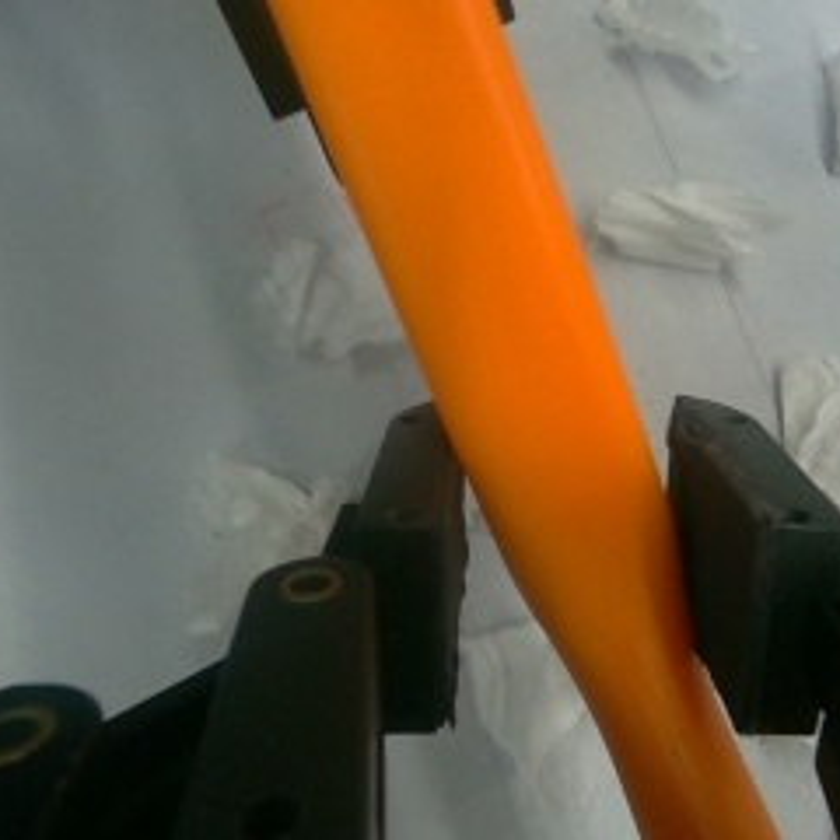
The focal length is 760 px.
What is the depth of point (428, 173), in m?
0.079
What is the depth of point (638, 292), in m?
0.205
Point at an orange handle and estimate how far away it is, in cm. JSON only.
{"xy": [411, 78], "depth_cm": 7.7}
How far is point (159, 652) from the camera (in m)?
0.173
